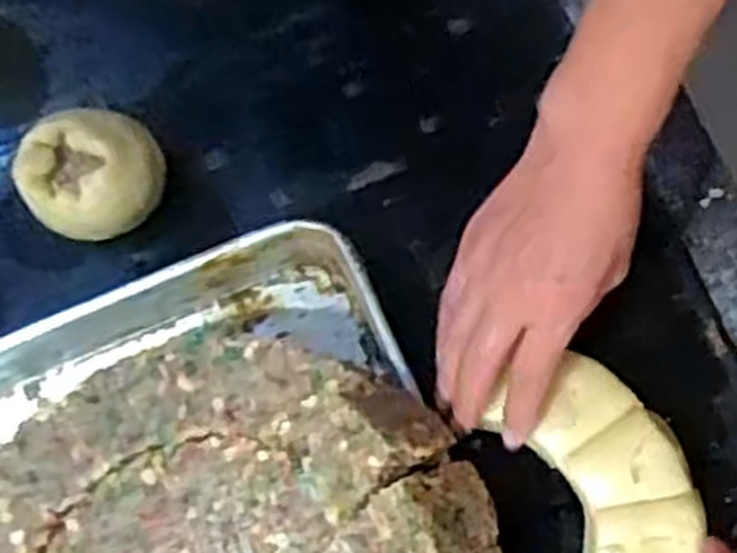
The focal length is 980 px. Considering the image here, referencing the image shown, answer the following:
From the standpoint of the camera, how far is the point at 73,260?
0.64 metres

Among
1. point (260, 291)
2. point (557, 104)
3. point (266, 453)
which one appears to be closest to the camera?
point (557, 104)

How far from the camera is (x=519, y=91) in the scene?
625 mm

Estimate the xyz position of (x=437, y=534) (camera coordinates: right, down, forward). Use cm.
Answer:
(3.3, 12.2, 46.2)

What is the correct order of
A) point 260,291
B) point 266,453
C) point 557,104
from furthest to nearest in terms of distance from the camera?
point 260,291 > point 266,453 > point 557,104

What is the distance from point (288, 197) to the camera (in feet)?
2.08

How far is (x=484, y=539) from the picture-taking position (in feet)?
1.58

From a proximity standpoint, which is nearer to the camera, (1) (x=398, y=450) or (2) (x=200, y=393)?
(1) (x=398, y=450)

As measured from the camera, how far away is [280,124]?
2.117 feet

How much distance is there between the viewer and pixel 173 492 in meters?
0.54

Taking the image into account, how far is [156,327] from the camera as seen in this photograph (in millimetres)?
620

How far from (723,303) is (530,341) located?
6.37 inches

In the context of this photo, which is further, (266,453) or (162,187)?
(162,187)

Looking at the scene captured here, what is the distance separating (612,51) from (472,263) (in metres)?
0.13

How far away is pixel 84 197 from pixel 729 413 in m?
0.40

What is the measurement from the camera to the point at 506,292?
486 millimetres

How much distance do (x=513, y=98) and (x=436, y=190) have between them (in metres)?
0.08

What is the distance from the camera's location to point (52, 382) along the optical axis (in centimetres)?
62.6

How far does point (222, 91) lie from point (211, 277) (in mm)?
132

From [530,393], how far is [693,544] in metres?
0.12

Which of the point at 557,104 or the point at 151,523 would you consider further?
the point at 151,523

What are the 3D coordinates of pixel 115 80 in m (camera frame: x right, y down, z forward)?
(-0.154, -0.122, 0.673)

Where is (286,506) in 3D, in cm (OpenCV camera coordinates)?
(-4.0, 11.9, 51.9)
